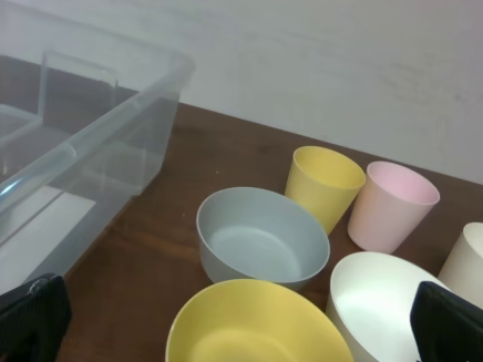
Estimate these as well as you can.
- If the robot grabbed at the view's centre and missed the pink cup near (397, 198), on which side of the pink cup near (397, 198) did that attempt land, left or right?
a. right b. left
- b
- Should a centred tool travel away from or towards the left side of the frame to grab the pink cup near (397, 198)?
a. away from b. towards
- a
